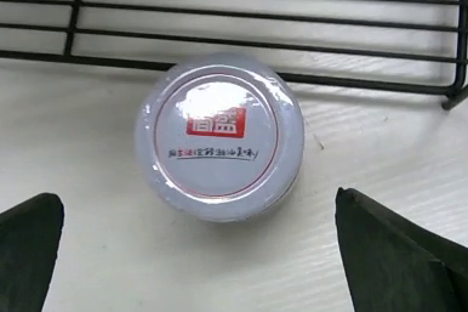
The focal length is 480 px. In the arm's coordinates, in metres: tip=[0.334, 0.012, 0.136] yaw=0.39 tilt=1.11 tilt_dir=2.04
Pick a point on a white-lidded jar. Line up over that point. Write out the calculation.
White-lidded jar: at (218, 135)
Going straight down, the gripper lands at: (209, 206)
Offset right in the image ≈ 0.005 m
Offset up in the image ≈ 0.025 m
Image right, in the arm's axes = (cos(yaw), sin(yaw)) = (cos(0.39), sin(0.39)) = (0.925, 0.380)
Image up, in the arm's axes = (-sin(yaw), cos(yaw)) = (-0.380, 0.925)
Move = offset right × image right + offset up × image up = 0.005 × (0.925, 0.380) + 0.025 × (-0.380, 0.925) = (-0.005, 0.025) m
Target = tip + move = (0.334, 0.012) + (-0.005, 0.025) = (0.329, 0.037) m
Length of the move = √((-0.005)² + 0.025²) = 0.025 m
Lined up already (within 0.02 m)? 0.025 ≥ 0.02, so no
